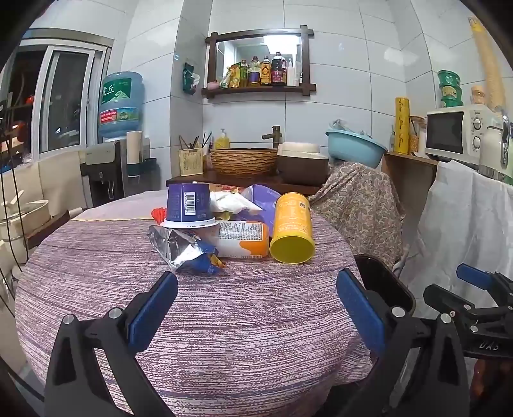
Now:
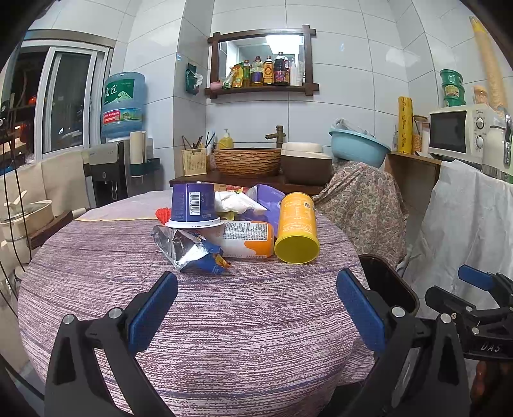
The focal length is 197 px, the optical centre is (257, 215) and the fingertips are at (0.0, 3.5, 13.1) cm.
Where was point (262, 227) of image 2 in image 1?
[257, 227]
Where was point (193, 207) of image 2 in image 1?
[188, 207]
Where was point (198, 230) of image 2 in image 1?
[193, 230]
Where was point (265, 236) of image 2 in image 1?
[260, 236]
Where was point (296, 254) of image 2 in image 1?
[291, 254]
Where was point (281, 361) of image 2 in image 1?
[275, 360]
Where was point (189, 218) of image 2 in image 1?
[185, 218]
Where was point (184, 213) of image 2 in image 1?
[179, 213]
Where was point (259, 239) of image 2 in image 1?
[254, 239]
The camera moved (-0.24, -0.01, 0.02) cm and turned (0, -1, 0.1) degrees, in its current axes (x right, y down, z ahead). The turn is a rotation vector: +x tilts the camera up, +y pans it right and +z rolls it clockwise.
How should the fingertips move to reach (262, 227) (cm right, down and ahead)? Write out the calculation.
Match in image 1: (257, 227)
Lens distortion: small
With the camera's turn undone = (257, 227) rotated by (0, 1, -0.1) degrees = (260, 227)
Parallax in x = 260 − 262 = -2 px, too small to triangulate
Depth by eye ≈ 30.5 cm
Right of the camera = (x − centre x) × depth ÷ focal length = (262 − 257) × 30.5 ÷ 197 = 0.8 cm
Down from the camera = (y − centre y) × depth ÷ focal length = (227 − 215) × 30.5 ÷ 197 = 1.9 cm
Offset = (right, down, depth) − fingertips = (0.8, 1.9, 30.5) − (0.0, 3.5, 13.1) = (0.8, -1.6, 17.4) cm
Between the fingers? no
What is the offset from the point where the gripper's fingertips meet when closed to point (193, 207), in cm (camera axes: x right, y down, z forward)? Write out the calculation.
Match in image 1: (188, 207)
Lens distortion: small
With the camera's turn undone = (188, 207) rotated by (0, 1, -0.1) degrees = (192, 207)
Parallax in x = 192 − 193 = -1 px, too small to triangulate
Depth by eye ≈ 26.0 cm
Right of the camera ≈ -8.7 cm
Down from the camera ≈ -1.1 cm
Offset = (right, down, depth) − fingertips = (-8.7, -1.1, 26.0) − (0.0, 3.5, 13.1) = (-8.7, -4.6, 12.9) cm
Between the fingers? no
